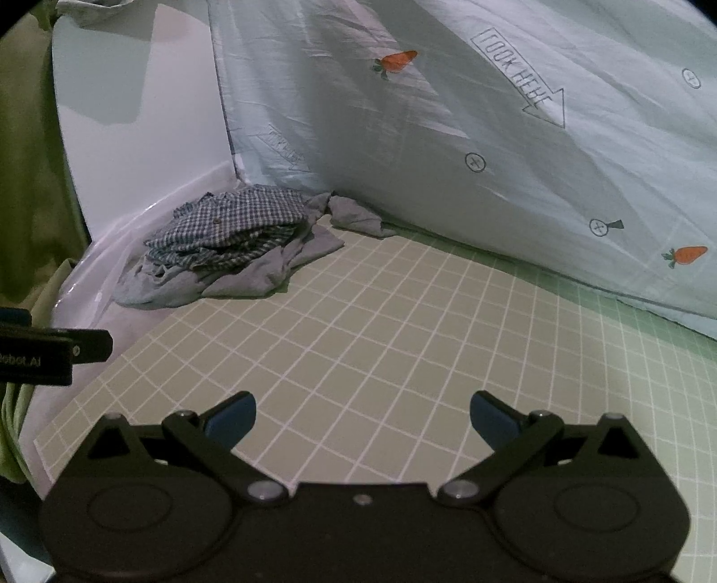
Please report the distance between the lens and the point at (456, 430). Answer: Approximately 28cm.
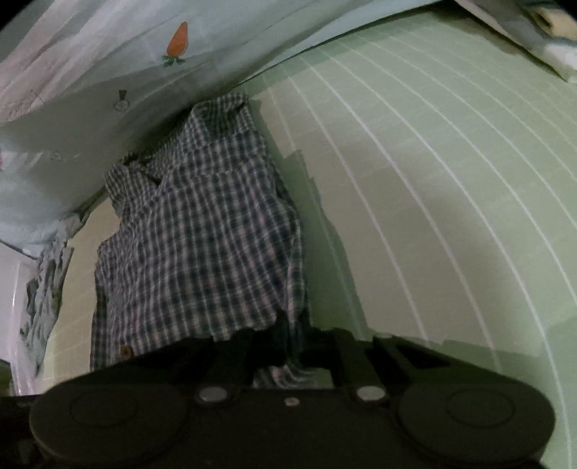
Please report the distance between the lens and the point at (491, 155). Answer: Approximately 17cm.
